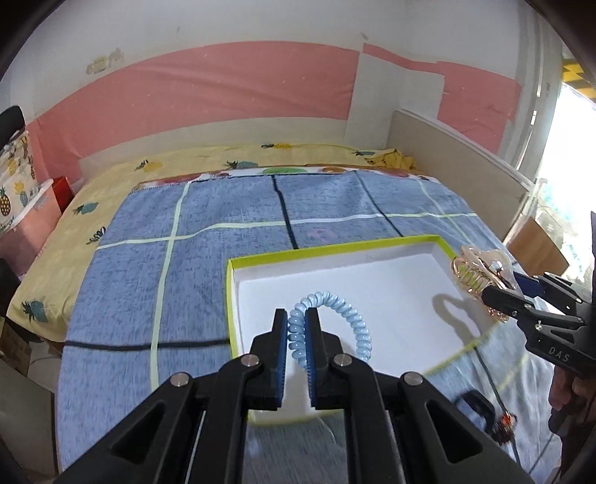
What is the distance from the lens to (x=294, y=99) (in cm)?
103.8

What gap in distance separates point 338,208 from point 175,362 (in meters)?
0.301

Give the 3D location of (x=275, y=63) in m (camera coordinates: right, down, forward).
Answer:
(-0.102, -0.991, 0.870)

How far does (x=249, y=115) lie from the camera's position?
1059 mm

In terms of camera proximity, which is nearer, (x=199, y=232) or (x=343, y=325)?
(x=343, y=325)

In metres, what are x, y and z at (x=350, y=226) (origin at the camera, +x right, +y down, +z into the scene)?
(0.080, -0.043, 0.322)

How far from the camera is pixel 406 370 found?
6.87 inches

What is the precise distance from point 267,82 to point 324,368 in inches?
50.91

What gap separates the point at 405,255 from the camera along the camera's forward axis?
0.278 metres

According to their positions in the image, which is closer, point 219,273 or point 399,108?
point 219,273

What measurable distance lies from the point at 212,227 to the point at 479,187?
3.331ft

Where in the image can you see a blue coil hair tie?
(332, 317)

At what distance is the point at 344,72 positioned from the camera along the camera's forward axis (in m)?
0.950

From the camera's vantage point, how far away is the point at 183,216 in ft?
1.004

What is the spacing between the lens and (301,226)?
1.012 ft

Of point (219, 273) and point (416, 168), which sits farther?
point (416, 168)

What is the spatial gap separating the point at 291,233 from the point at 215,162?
968 millimetres

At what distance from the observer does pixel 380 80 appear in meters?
0.991
